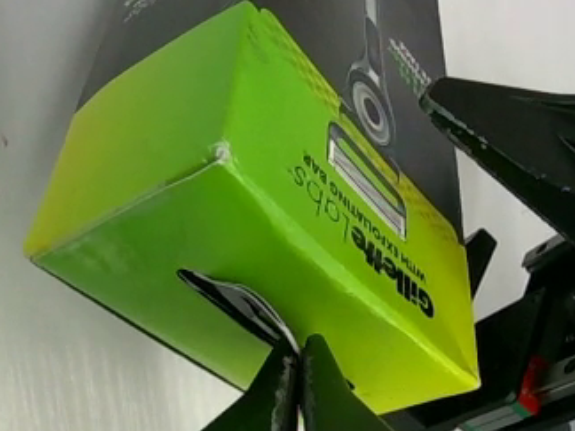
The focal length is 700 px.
The camera sees point 336,25 at a depth of 0.175 m.
The distance between the lens and point 118,412 is 0.221 m.
Point 334,419 has a depth from the camera of 0.095 m.
Seen from the camera, point 283,29 lies at a depth of 0.151 m.
The distance from the camera to point 428,304 comes out to 0.158 m.
